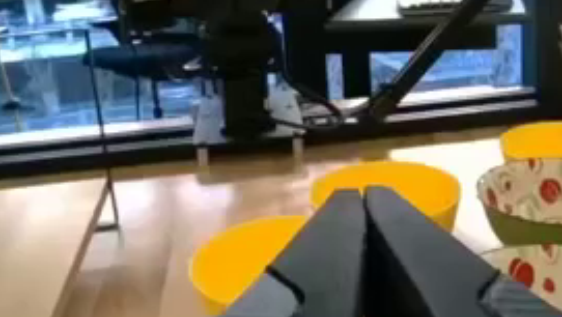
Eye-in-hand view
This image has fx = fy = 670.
Prompt: Of the two, point x=548, y=175 and point x=442, y=245, which is closest to the camera?
Response: point x=442, y=245

Prompt: 200 cm — is point x=322, y=42 closer than that to the camera?
Response: yes

Prompt: What is the depth value of point x=546, y=295? In cm, please. Number only.
Response: 40.5

